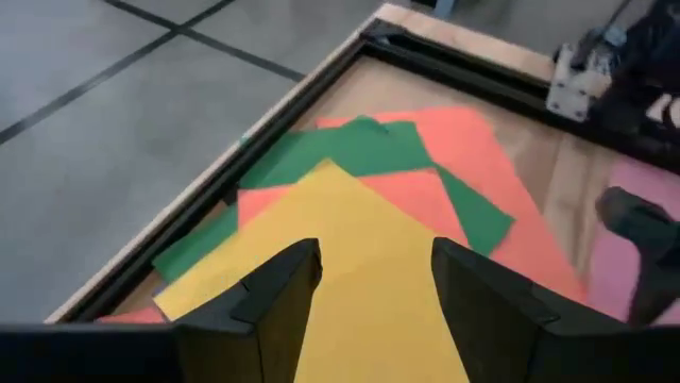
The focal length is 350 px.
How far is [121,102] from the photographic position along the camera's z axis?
1.675m

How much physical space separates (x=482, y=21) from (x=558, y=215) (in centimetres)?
225.7

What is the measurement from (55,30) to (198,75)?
3.223 feet

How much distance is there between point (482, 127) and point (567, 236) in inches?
7.21

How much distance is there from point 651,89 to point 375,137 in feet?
1.088

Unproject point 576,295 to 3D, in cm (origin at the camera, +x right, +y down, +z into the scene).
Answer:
(23.7, 10.1, 34.5)

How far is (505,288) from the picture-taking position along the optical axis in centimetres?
7.0

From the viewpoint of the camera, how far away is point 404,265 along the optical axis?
1.153 feet

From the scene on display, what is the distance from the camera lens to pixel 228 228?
1.203 feet

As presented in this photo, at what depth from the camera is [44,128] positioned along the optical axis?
154.3 cm

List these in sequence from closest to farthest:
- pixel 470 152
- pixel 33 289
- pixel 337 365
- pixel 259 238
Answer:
pixel 337 365, pixel 259 238, pixel 470 152, pixel 33 289

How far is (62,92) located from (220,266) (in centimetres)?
195.3

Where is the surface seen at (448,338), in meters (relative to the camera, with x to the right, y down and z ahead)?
(0.097, 0.131, 0.311)

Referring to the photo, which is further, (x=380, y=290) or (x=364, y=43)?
(x=364, y=43)

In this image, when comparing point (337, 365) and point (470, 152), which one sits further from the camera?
point (470, 152)

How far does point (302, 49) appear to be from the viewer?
2.052 m

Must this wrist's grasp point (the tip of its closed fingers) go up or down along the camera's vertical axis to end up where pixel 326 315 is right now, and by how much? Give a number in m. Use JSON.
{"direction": "down", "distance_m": 0.092}

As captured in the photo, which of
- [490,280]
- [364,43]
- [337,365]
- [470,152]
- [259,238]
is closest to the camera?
[490,280]

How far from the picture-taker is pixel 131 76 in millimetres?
1804

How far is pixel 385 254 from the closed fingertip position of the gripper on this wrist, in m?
0.253

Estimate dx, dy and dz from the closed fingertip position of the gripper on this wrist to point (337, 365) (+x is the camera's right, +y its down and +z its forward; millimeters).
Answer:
(-15, 127, 184)

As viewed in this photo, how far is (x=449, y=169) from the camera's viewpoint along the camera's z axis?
17.03 inches

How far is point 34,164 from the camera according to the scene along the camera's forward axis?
4.662 ft

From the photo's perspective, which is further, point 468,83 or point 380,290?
point 468,83

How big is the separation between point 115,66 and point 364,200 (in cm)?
204.2

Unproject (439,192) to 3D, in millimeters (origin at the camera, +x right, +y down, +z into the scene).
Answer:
(115, -4, 410)

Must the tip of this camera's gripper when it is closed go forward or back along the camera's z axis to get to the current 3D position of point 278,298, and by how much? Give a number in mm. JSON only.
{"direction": "back", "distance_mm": 44}
